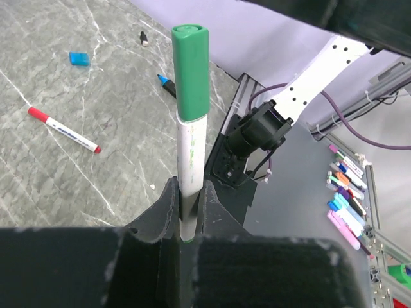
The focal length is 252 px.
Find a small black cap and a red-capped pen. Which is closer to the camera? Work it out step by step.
Small black cap: pixel (143, 38), depth ≈ 60.1 cm
Red-capped pen: pixel (63, 129), depth ≈ 40.1 cm
Compare the depths: 40.1 < 60.1
Closer to the camera: red-capped pen
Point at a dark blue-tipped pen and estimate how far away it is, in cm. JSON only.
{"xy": [167, 85], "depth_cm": 55.8}
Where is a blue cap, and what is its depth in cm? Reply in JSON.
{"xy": [80, 58], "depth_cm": 47.7}
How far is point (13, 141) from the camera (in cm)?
36.5
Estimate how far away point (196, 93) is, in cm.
8.7
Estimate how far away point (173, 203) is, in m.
0.104
